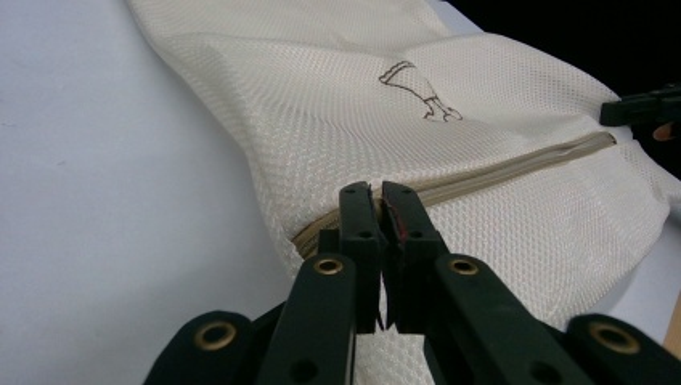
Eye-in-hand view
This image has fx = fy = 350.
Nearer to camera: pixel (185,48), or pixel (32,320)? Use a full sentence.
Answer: Comparing pixel (185,48) and pixel (32,320), the smaller distance from the camera belongs to pixel (32,320).
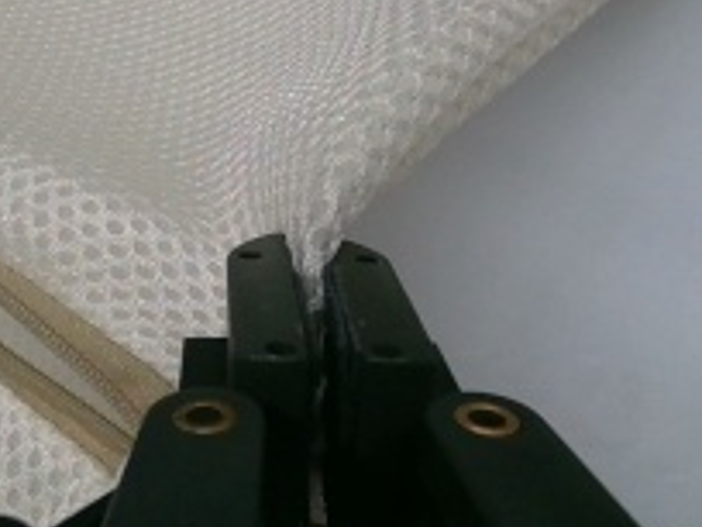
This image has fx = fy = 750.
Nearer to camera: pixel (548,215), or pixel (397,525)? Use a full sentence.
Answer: Comparing pixel (548,215) and pixel (397,525), the smaller distance from the camera belongs to pixel (397,525).
